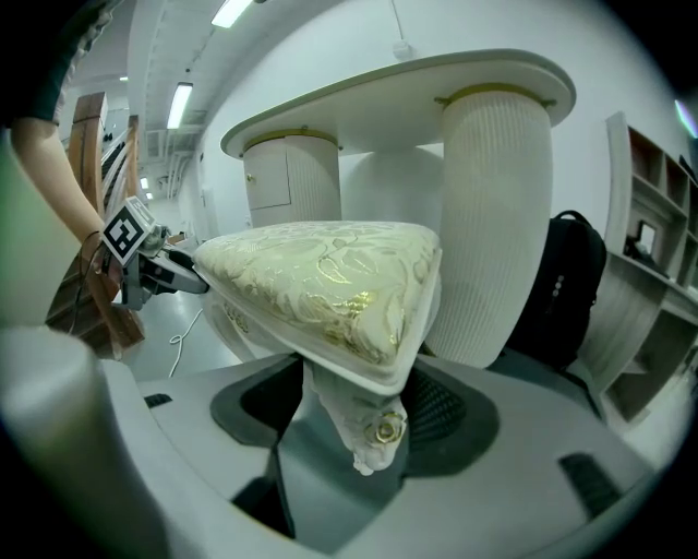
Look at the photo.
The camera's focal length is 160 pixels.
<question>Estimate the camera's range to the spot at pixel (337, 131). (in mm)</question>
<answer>~464 mm</answer>
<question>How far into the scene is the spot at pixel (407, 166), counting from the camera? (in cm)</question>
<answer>~67.9 cm</answer>
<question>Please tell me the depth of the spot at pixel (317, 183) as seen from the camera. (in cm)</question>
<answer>~52.5 cm</answer>
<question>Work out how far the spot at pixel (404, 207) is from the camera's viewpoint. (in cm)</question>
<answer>~77.0 cm</answer>
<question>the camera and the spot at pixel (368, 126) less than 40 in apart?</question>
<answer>yes</answer>
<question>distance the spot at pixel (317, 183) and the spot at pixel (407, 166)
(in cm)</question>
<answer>~46.2 cm</answer>
